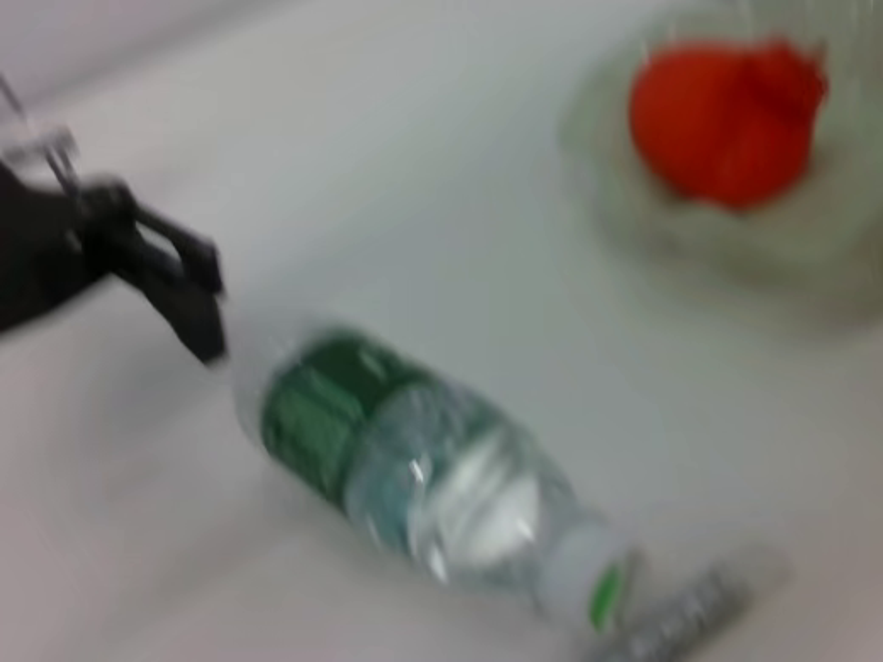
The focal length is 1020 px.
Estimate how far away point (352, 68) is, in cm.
71.8
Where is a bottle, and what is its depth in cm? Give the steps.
Pixel: (425, 465)
Endpoints: (382, 547), (473, 392)
Span in pixels = √((473 - 382)² + (547 - 392)²) = 180 px
Real span ≈ 5.7 cm
Depth = focal length · real span / span in pixels = 1020 · 5.7 / 180 = 32.3 cm
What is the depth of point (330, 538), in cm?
37.8
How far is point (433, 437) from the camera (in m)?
0.328
